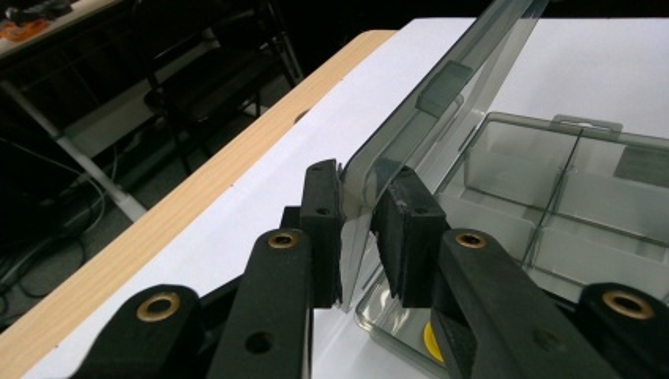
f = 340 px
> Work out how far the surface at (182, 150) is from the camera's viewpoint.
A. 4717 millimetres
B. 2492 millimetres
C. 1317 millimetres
C. 1317 millimetres
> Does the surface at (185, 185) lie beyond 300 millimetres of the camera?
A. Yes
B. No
A. Yes
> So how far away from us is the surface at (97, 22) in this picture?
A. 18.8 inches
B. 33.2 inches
B. 33.2 inches
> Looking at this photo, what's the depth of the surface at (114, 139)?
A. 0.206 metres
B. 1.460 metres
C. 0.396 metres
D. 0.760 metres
B. 1.460 metres
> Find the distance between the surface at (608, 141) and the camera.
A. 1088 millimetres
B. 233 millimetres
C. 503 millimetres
B. 233 millimetres
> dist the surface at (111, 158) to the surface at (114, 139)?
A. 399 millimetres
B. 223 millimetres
B. 223 millimetres
